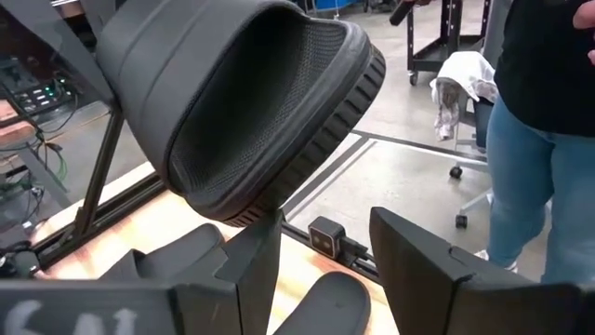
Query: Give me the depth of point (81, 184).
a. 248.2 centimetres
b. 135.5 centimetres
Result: a
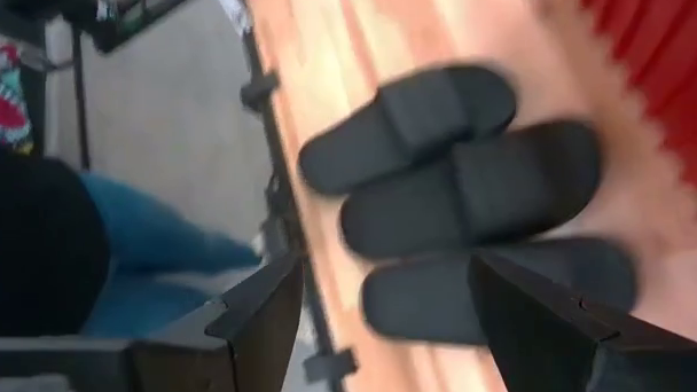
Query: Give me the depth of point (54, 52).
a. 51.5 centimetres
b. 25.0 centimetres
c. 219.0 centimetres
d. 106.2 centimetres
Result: c
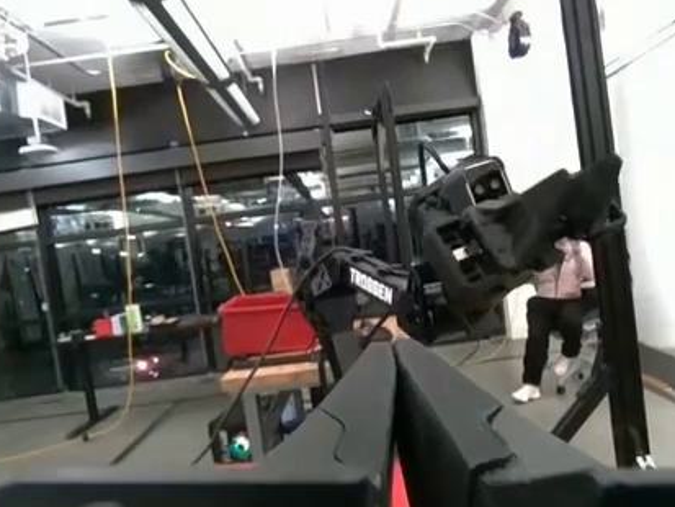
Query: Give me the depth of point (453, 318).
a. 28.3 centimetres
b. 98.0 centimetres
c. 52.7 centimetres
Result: c
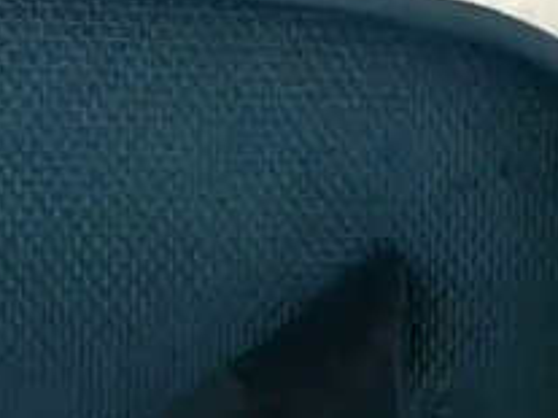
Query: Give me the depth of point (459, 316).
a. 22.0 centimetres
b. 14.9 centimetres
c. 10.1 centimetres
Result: c
